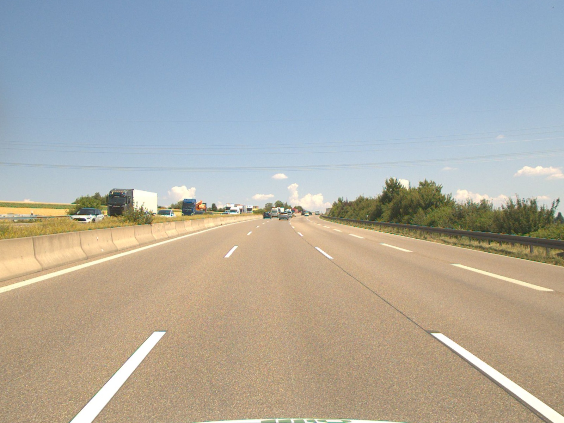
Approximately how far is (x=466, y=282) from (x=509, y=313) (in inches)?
162

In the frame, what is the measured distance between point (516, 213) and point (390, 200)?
43146 millimetres

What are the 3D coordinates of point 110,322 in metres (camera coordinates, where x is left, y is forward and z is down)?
(2.38, 7.84, 1.47)

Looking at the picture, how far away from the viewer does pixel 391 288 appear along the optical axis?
12.0m

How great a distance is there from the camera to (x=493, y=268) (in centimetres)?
1722

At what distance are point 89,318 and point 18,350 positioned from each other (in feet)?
6.14

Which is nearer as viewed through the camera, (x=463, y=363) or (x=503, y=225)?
(x=463, y=363)

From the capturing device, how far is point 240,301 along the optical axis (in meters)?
9.97

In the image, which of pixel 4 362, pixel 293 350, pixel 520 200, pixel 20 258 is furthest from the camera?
pixel 520 200

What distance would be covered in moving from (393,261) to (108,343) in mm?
13418

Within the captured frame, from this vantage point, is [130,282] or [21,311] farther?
[130,282]

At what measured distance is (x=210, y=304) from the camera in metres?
9.56

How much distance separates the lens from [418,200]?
54.3 metres

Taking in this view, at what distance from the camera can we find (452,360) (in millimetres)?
6166

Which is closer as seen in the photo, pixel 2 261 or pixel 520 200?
pixel 2 261

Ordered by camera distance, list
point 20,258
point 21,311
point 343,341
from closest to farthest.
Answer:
point 343,341
point 21,311
point 20,258

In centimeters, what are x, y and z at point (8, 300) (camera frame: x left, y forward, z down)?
(462, 958, 143)

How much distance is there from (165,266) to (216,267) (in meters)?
1.44

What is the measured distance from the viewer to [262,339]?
22.9ft

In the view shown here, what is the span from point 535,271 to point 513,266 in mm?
1553

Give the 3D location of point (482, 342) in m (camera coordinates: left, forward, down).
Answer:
(-2.46, 7.04, 1.54)

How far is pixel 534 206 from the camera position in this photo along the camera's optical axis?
33.0 metres

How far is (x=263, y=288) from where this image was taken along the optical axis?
1175 cm
